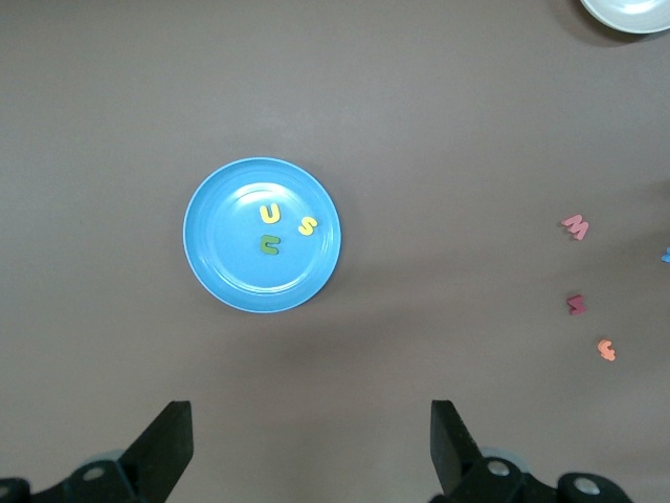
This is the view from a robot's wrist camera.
- Tell me the distance from the viewpoint to the spot at [556, 220]. Round it. Answer in a sentence.
- The depth is 55 cm.
- What distance is the spot at [286, 344] from the camera at? Round it. Answer in a sentence.
- I'd estimate 56 cm.
- How far does the camera sit from the spot at [523, 144]? Round it. Answer in a sentence.
- It's roughly 53 cm from the lens.
- What's the depth to the spot at [178, 363]? Round it. Tell me briefly.
- 56 cm, roughly.
